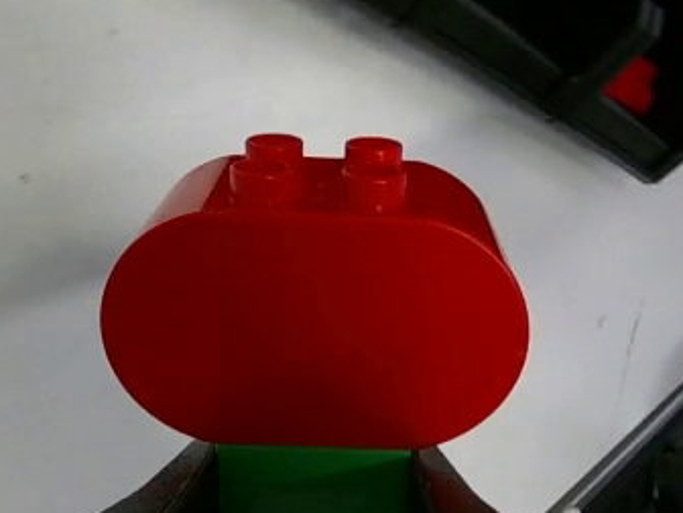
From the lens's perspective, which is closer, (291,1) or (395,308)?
(395,308)

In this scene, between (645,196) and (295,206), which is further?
(645,196)

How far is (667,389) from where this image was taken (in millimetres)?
593

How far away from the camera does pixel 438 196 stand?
123 millimetres

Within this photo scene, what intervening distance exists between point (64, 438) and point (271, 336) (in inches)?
7.76

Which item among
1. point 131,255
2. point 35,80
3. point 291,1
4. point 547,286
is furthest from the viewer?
point 547,286

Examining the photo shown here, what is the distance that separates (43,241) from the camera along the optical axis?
0.281 meters

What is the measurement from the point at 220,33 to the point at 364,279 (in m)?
0.242

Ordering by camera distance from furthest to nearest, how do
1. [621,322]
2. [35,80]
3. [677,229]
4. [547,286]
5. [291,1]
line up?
[677,229] > [621,322] > [547,286] > [291,1] > [35,80]

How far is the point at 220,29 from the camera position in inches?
13.05

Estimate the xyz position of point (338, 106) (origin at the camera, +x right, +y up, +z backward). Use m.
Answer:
(-0.001, 0.067, -0.373)

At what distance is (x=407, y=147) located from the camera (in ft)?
1.321

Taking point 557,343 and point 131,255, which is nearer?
point 131,255

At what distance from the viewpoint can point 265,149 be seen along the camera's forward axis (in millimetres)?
119

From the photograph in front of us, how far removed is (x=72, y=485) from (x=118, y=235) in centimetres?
9.4

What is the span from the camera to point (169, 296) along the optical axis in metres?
0.114

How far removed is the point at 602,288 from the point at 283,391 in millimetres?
446

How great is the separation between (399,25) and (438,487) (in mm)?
285

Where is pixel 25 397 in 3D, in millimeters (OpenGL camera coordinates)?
(-110, -49, -274)

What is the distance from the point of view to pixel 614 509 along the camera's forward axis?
52.0 cm

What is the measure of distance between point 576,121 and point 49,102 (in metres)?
0.286

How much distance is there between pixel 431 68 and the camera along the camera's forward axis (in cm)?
41.6

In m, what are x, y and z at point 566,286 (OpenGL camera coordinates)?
(0.141, -0.019, -0.499)
